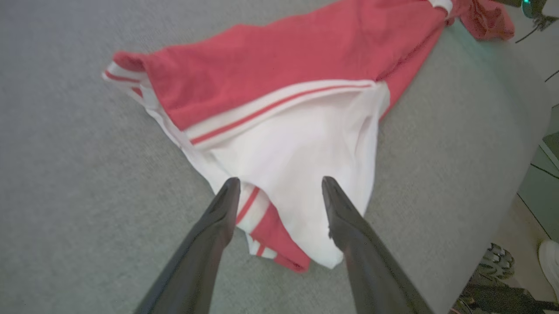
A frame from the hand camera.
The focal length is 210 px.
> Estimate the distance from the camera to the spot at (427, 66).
Depth: 26.2 cm.
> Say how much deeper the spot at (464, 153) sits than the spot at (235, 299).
It's 10.1 cm farther away.
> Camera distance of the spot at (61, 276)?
Its depth is about 11.2 cm.
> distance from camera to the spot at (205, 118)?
13.8 cm or so.
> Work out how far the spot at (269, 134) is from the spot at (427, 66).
They're about 24.6 cm apart.
